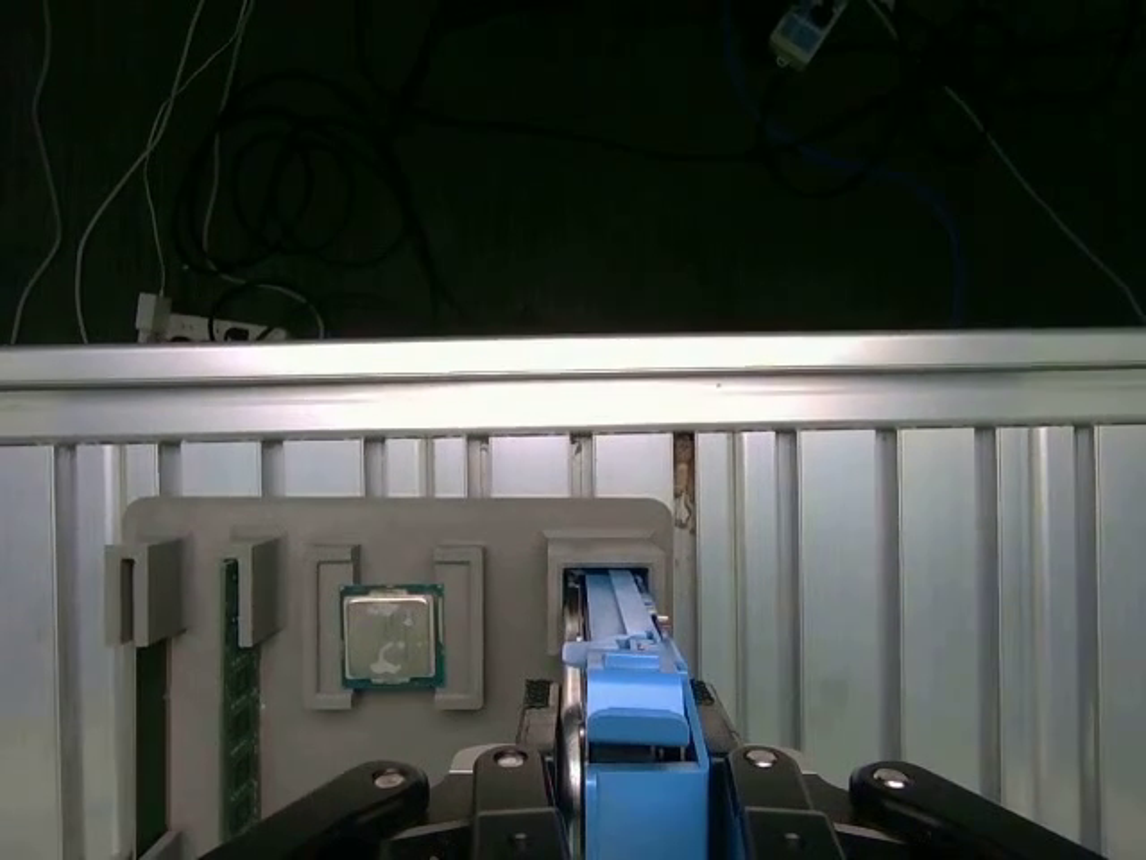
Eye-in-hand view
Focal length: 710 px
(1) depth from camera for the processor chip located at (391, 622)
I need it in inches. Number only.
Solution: 10.0
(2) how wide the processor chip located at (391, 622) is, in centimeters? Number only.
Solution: 3.5
